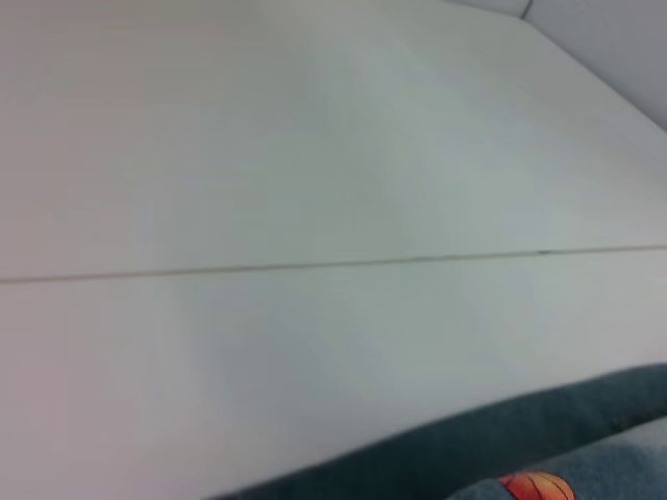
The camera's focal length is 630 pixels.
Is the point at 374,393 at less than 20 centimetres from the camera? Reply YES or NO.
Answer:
NO
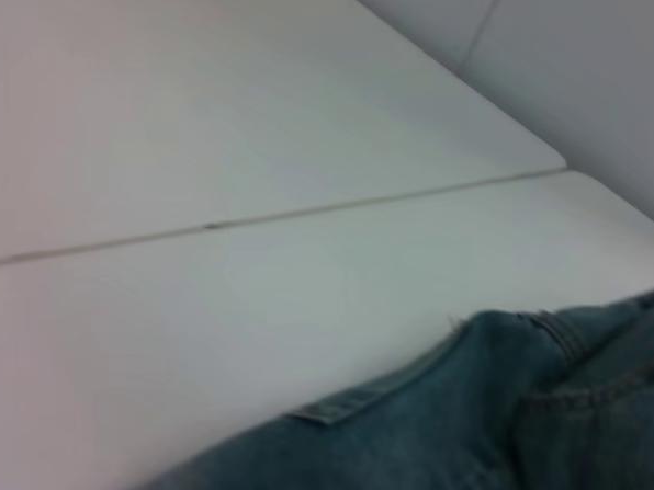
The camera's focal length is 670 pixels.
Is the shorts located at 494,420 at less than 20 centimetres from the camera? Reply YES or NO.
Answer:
NO
